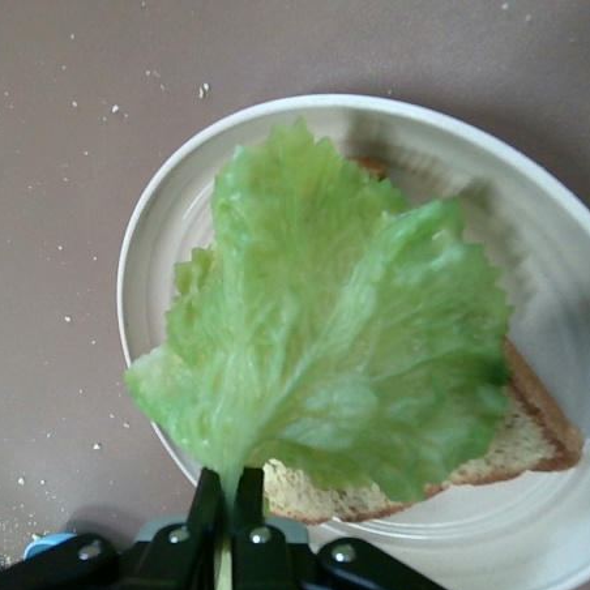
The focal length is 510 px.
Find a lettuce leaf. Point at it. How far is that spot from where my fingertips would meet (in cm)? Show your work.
Where the fingertips would meet: pixel (235, 499), depth ≈ 16.4 cm
Lettuce leaf: pixel (332, 347), depth ≈ 13.8 cm
Forward = object depth - fingertip depth = 13.8 - 16.4 = -2.6 cm
Right of the fingertips ≈ 2.8 cm
Down from the fingertips ≈ -5.1 cm
Distance = √(forward² + right² + down²) = √((-2.6)² + 2.8² + (-5.1)²) = 6.4 cm
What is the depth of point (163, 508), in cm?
31.8
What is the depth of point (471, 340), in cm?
13.9
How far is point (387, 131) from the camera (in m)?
0.139
